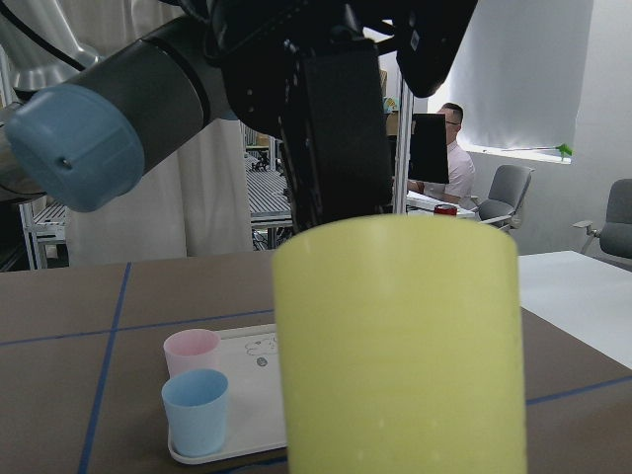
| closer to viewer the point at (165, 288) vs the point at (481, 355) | the point at (481, 355) |
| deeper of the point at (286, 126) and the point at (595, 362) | the point at (595, 362) |
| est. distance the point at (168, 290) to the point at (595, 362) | 84.7 cm |
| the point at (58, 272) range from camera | 114.0 cm |
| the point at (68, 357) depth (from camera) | 75.6 cm |
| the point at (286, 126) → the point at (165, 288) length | 90.5 cm |
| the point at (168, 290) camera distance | 103.2 cm |
